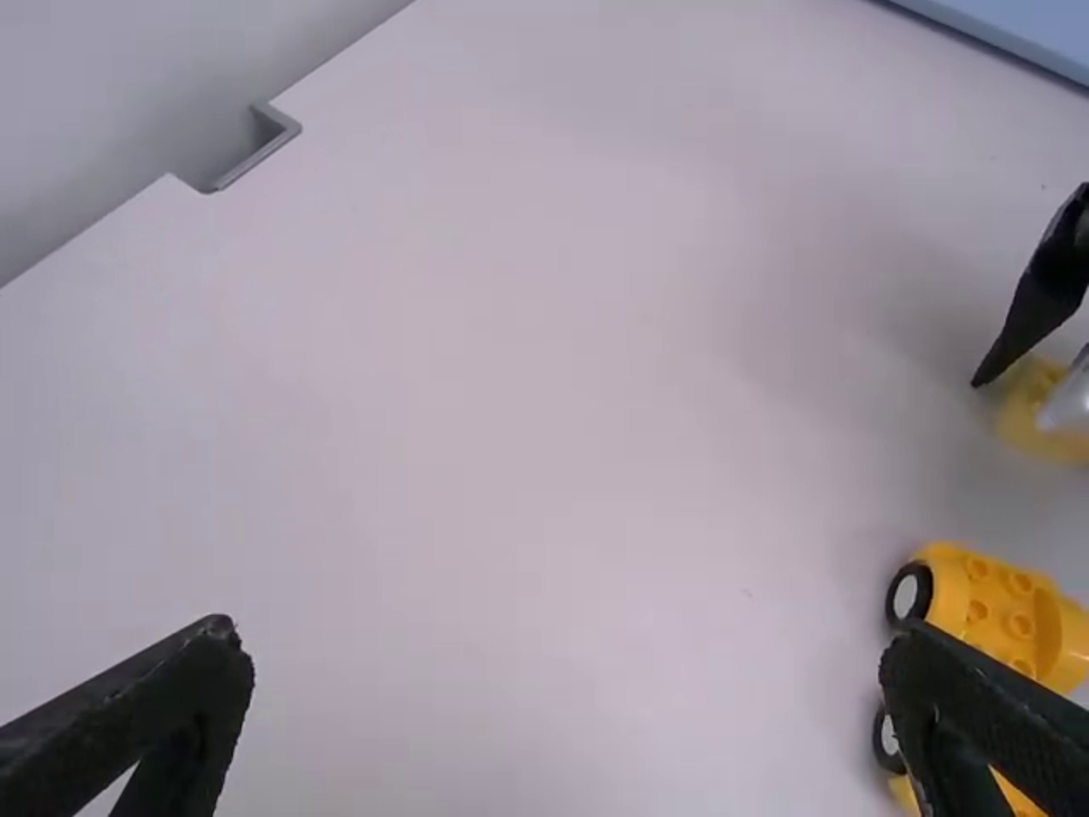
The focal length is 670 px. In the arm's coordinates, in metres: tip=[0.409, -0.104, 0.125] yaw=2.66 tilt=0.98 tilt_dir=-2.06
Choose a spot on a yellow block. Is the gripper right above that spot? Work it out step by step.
Yellow block: at (1030, 416)
Spot straight below the gripper: (558, 738)
Offset right in the image ≈ 0.217 m
Offset up in the image ≈ 0.131 m
Image right, in the arm's axes = (cos(yaw), sin(yaw)) = (cos(2.66), sin(2.66)) = (-0.886, 0.463)
Image up, in the arm's axes = (-sin(yaw), cos(yaw)) = (-0.463, -0.886)
Move = offset right × image right + offset up × image up = 0.217 × (-0.886, 0.463) + 0.131 × (-0.463, -0.886) = (-0.253, -0.016) m
Goal = tip + move = (0.409, -0.104) + (-0.253, -0.016) = (0.156, -0.120) m
Distance to move = √((-0.253)² + (-0.016)²) = 0.254 m
Lined up (within 0.02 m)? 0.254 ≥ 0.02, so no
